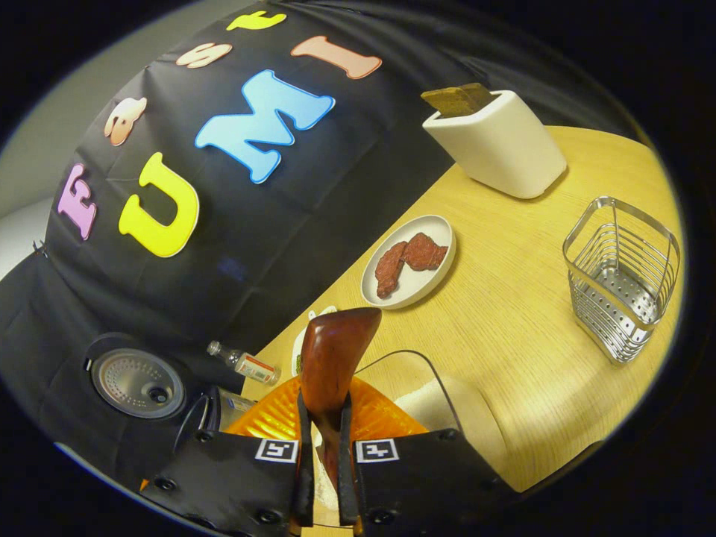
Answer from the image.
Question: If I'm looking through this camera, how far away is the wooden table at (518,298)?
A) 14.8in
B) 9.6in
C) 35.0in
D) 22.8in
Answer: B)

Question: If I'm looking through this camera, how far away is the dark wooden spoon at (332,358)?
A) 15.6in
B) 7.3in
C) 1.6in
D) 3.4in
Answer: D)

Question: If I'm looking through this camera, how far away is the small bottle at (242,364)?
A) 18.9in
B) 28.1in
Answer: A)

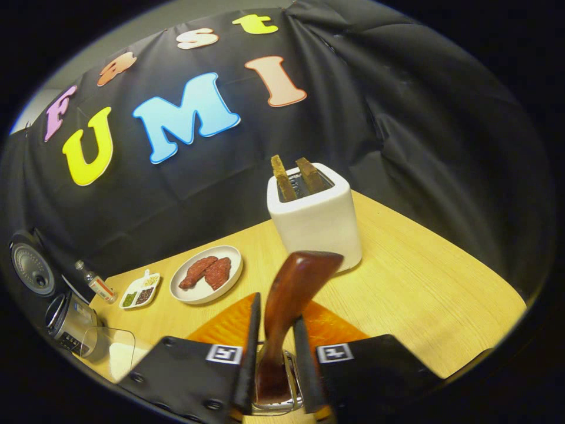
Question: If I'm looking through this camera, how far away is the spoon at (291,300)?
A) 3.5in
B) 7.0in
Answer: A)

Question: If I'm looking through this camera, how far away is the spot at (329,293)?
A) 58.3in
B) 18.9in
C) 10.8in
D) 33.2in
Answer: C)

Question: If I'm looking through this camera, how far away is the spot at (307,95)?
A) 23.5in
B) 15.2in
Answer: A)

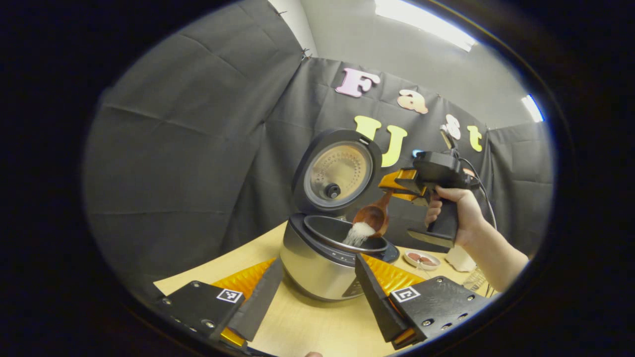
Question: If I'm looking through this camera, how far away is the small plate at (421,259)?
A) 22.2in
B) 37.6in
Answer: A)

Question: If I'm looking through this camera, how far away is the spot at (212,237)?
A) 247.9in
B) 112.7in
C) 51.3in
D) 23.3in
Answer: D)

Question: If I'm looking through this camera, how far away is the rice cooker at (325,258)?
A) 13.4in
B) 20.2in
C) 9.0in
Answer: C)

